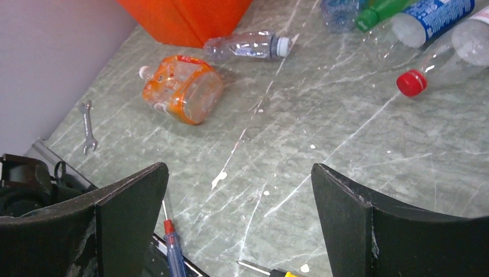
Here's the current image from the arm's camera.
Input: Which way, left or right, would I slide the gripper in a photo edit to move it toward the blue-capped bottle @ (394, 40)? Format: JSON
Output: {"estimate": "right"}
Input: Which side border of the image, left or right, has less space between it and the red cap @ (412, 82)? Format: JSON
Output: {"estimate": "right"}
Input: To move the red cap @ (412, 82) toward the middle of the image, do I slide it left or right? Format: JSON
Output: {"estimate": "left"}
Input: If the blue-capped bottle @ (394, 40) were pushed to the left in the image, would it end up nearer the photo's centre? Format: JSON
Output: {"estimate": "yes"}
